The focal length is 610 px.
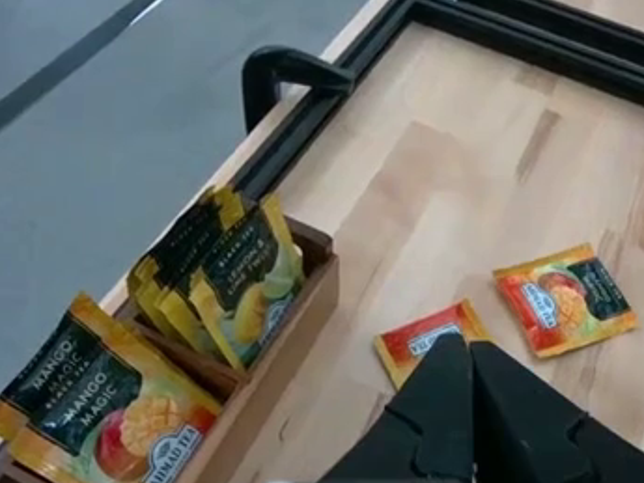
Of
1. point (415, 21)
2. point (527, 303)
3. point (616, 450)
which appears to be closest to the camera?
point (616, 450)

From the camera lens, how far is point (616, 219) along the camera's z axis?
40.1cm

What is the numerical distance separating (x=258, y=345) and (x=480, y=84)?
301 millimetres

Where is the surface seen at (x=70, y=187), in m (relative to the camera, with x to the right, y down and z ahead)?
(-0.573, -0.124, 1.511)

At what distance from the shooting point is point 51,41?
1.823 meters

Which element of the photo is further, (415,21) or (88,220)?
(88,220)

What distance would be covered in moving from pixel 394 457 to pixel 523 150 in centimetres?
41.5

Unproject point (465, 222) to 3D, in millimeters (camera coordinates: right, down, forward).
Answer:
(98, -13, 401)

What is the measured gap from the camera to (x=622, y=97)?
47.5cm

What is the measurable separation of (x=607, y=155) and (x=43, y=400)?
0.396m

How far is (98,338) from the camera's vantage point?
11.18 inches

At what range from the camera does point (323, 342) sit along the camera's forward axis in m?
0.352

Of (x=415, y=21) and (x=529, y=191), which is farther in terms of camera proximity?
(x=415, y=21)

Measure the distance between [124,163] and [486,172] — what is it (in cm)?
127.2

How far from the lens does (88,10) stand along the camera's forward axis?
1909 mm

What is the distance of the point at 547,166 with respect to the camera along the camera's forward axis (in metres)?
0.431

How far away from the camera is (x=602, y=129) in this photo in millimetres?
455

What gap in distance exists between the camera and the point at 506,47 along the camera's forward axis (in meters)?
0.502

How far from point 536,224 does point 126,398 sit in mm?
274

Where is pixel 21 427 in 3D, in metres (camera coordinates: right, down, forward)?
(-0.117, 0.074, 0.257)

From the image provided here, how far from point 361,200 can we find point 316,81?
0.097 m

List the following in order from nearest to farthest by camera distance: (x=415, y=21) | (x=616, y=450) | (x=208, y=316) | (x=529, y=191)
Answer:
1. (x=616, y=450)
2. (x=208, y=316)
3. (x=529, y=191)
4. (x=415, y=21)
